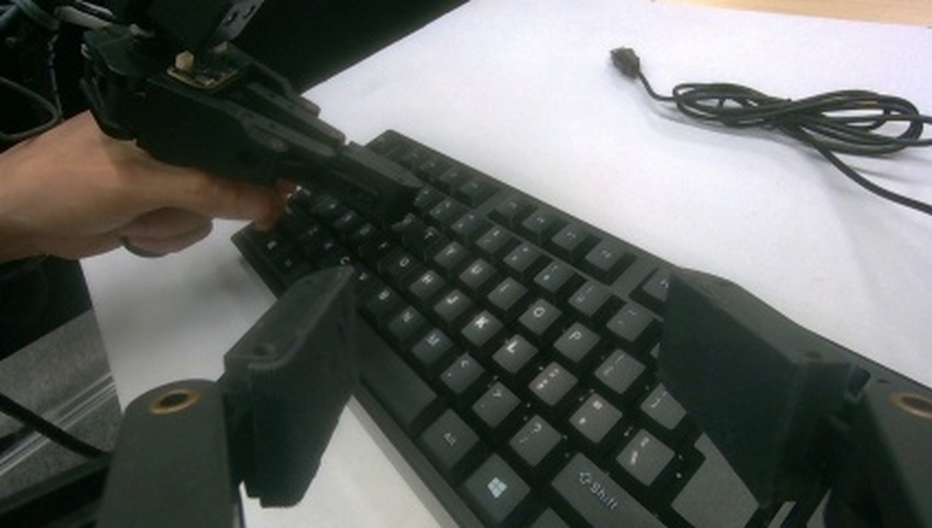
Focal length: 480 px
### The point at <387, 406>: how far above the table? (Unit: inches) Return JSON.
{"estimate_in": 0.7}

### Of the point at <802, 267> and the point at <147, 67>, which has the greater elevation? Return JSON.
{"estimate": "point at <147, 67>"}

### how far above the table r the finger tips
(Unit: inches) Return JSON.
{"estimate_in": 3.6}

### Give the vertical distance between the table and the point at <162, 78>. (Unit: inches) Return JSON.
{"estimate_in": 4.8}

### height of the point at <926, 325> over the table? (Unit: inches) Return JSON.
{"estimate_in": 0.0}

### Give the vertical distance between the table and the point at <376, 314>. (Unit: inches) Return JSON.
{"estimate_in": 0.8}

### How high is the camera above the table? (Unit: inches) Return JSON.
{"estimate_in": 6.9}

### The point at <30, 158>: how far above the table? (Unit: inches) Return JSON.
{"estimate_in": 4.1}

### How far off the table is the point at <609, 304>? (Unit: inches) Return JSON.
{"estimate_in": 0.8}

